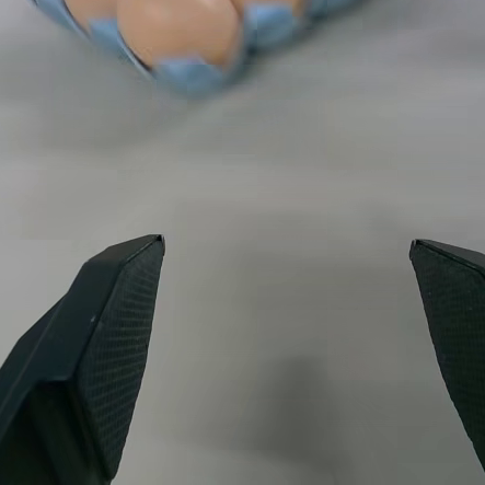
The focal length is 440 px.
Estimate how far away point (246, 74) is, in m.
0.212
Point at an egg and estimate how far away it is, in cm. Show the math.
Pixel: (175, 14)
Edge pixels: (117, 16), (238, 14)
Span in the image = sqrt((238 - 117)**2 + (16 - 14)**2) = 121 px
Physical span ~ 5.3 cm
Distance = focal length * physical span / span in the image = 440 * 5.3 / 121 = 19.3 cm
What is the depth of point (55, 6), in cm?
22.3
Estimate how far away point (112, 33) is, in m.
0.204
